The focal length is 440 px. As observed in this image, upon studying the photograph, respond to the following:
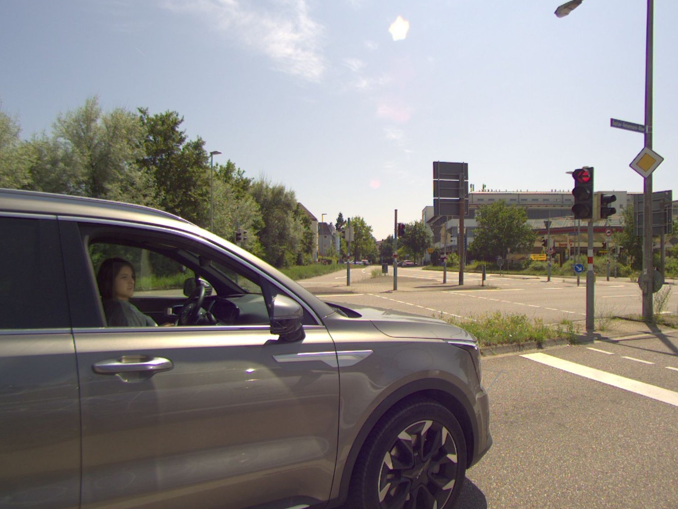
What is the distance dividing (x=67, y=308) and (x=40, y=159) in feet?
74.8

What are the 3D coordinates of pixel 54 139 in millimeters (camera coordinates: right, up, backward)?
(-13604, 5299, -21505)

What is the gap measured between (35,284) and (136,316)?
1.50m

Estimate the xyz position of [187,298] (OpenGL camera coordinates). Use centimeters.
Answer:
(-109, -30, -319)

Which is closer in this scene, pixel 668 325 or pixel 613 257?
pixel 668 325

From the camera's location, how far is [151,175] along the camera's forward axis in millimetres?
22793

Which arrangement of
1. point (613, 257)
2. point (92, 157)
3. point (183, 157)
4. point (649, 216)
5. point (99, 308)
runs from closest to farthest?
point (99, 308), point (92, 157), point (183, 157), point (649, 216), point (613, 257)

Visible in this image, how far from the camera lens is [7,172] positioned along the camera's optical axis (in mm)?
18440

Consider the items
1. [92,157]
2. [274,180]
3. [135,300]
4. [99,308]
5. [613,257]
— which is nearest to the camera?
[99,308]

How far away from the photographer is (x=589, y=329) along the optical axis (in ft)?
29.5

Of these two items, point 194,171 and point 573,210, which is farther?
point 194,171

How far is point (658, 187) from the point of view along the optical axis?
1259 inches

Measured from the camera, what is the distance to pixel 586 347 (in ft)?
23.8

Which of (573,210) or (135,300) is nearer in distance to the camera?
(135,300)

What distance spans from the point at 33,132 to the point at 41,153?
179 cm

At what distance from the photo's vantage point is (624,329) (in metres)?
9.02

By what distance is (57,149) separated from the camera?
23.5 meters

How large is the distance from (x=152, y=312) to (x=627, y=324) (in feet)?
34.1

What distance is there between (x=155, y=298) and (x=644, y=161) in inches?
478

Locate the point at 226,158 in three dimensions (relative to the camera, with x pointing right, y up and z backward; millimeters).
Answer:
(-9257, 7656, -36625)

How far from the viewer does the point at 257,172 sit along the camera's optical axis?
149 ft

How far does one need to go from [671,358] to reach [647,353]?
307 millimetres

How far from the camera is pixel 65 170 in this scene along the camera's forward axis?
2157 cm
